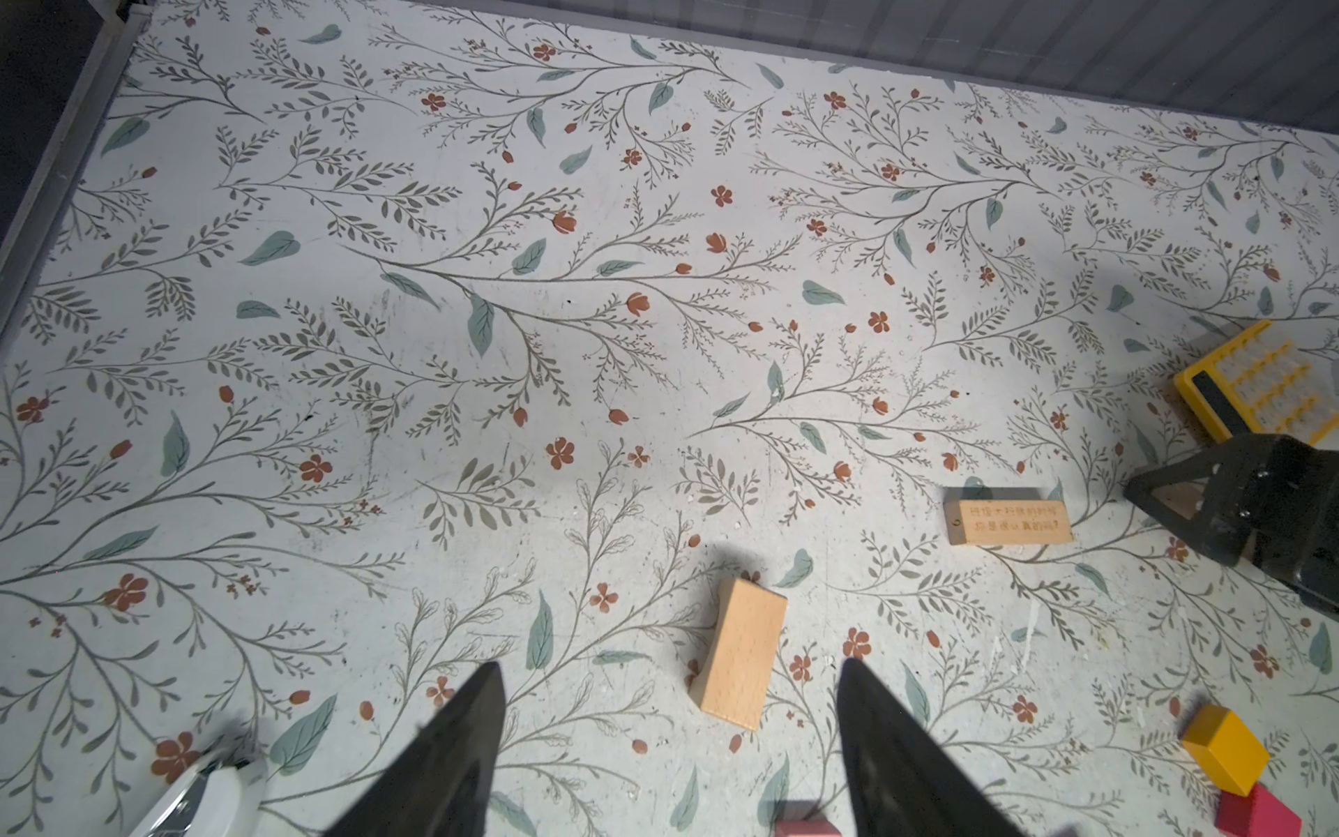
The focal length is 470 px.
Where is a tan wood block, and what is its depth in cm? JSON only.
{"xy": [983, 521], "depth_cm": 28.6}
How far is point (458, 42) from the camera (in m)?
0.352
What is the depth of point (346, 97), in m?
0.324
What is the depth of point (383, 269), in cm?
29.1
